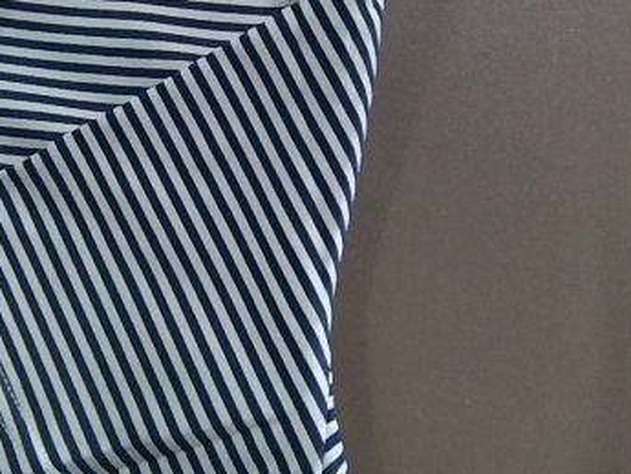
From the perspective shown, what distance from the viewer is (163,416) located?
10.15 inches

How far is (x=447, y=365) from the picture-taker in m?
0.266

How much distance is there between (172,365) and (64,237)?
0.177 ft

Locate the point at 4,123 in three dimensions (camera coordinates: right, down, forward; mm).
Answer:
(-102, -37, 269)

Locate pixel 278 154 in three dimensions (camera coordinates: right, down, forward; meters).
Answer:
(-0.011, -0.026, 0.263)

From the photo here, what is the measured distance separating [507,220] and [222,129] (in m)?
0.093

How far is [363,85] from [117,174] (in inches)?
3.26

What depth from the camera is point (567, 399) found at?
265 millimetres

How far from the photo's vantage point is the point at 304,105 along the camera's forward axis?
0.261m

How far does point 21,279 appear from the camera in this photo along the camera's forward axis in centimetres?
26.6

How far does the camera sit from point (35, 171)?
0.266 m

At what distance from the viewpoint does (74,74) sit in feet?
0.889

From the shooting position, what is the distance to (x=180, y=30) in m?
0.269

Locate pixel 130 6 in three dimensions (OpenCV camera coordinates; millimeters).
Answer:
(-61, -76, 270)

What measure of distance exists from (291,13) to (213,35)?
0.090 feet

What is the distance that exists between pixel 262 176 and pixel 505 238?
7.8 cm

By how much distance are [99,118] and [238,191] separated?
51 millimetres

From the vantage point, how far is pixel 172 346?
26.1 cm
